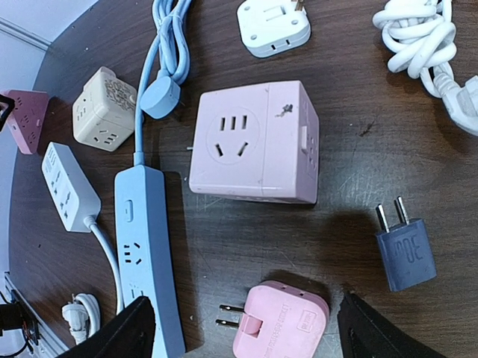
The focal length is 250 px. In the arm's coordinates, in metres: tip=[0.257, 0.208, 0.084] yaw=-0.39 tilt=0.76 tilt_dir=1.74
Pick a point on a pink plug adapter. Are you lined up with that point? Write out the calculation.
Pink plug adapter: pixel (284, 318)
Spot straight below the gripper: (297, 279)
Offset right in the image ≈ -0.003 m
Offset up in the image ≈ -0.024 m
Image right, in the arm's axes = (cos(yaw), sin(yaw)) = (cos(-0.39), sin(-0.39)) = (0.925, -0.380)
Image up, in the arm's axes = (-sin(yaw), cos(yaw)) = (0.380, 0.925)
Move = offset right · image right + offset up · image up = -0.003 · (0.925, -0.380) + (-0.024) · (0.380, 0.925) = (-0.012, -0.021) m
Goal = tip + move = (0.257, 0.208) + (-0.012, -0.021) = (0.245, 0.187) m
Length of the move = √((-0.012)² + (-0.021)²) = 0.024 m
Lined up (within 0.02 m)? 0.024 ≥ 0.02, so no
